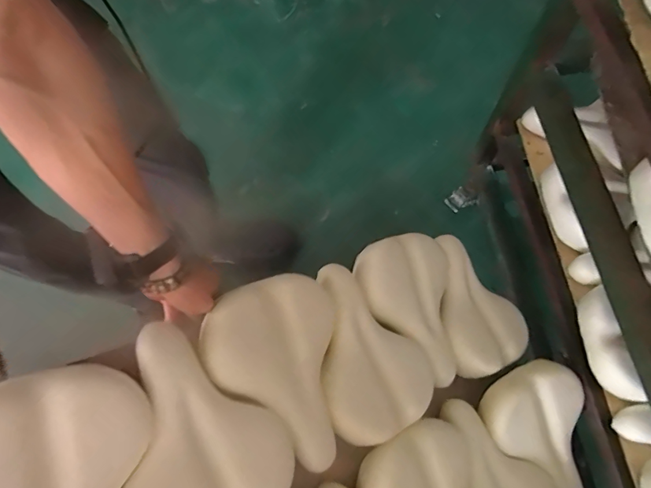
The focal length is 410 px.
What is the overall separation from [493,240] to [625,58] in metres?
0.566

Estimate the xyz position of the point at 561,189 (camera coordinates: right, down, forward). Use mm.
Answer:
(426, -99, 747)

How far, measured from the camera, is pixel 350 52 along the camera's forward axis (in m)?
1.485

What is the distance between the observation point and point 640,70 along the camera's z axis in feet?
1.767

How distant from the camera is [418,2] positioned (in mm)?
1583

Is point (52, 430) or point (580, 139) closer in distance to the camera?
point (52, 430)

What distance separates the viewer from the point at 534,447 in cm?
69.5

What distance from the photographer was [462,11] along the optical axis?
156.2cm

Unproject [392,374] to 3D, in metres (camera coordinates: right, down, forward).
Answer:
(0.096, 0.188, 0.597)

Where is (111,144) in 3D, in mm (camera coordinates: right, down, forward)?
(-179, -83, 345)

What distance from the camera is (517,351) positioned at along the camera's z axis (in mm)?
735

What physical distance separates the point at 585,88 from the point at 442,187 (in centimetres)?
42.5

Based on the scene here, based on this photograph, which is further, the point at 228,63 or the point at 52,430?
the point at 228,63

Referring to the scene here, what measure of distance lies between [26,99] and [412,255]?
0.564 meters

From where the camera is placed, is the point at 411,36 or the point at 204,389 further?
the point at 411,36

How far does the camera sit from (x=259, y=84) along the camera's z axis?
143.6cm

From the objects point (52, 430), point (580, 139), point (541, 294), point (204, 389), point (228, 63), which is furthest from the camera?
point (228, 63)

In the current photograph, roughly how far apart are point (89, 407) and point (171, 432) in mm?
87

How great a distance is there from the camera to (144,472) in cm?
42.3

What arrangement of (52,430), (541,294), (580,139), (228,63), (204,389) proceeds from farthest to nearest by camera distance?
1. (228,63)
2. (541,294)
3. (580,139)
4. (204,389)
5. (52,430)

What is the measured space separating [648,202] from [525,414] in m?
0.381

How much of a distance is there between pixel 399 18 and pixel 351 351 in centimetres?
140.5

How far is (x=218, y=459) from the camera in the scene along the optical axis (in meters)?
0.461
